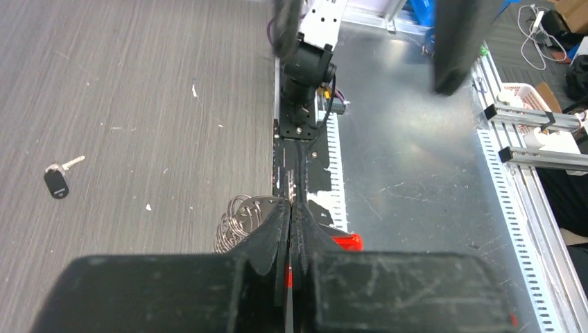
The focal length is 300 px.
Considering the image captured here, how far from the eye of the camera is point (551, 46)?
2420mm

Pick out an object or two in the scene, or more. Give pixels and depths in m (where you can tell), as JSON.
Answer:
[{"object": "silvery rings", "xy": [238, 220]}, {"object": "black-headed key", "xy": [55, 183], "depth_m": 0.440}, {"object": "red tag", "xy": [346, 241]}]

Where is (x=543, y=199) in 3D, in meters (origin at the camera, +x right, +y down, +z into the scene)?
(0.530, 0.066, 0.629)

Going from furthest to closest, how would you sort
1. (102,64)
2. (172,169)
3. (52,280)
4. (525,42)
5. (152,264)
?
(525,42) → (102,64) → (172,169) → (52,280) → (152,264)

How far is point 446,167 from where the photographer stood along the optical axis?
1.999 ft

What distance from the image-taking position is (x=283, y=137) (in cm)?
55.6

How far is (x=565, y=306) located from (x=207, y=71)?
792 millimetres

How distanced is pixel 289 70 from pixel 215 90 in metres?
0.17

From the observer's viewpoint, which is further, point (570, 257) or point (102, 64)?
point (570, 257)

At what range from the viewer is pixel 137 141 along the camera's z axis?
497 millimetres

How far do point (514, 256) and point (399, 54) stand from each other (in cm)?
50.0

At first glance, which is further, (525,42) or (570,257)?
(525,42)

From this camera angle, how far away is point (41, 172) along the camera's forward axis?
44.5 cm

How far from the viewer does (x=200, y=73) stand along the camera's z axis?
0.58 meters

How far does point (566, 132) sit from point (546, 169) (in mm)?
112

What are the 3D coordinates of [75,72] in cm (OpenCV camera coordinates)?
(-38.7, -17.0, 52.6)

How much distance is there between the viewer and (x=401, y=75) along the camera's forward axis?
2.286 feet

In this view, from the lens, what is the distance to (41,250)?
1.324ft
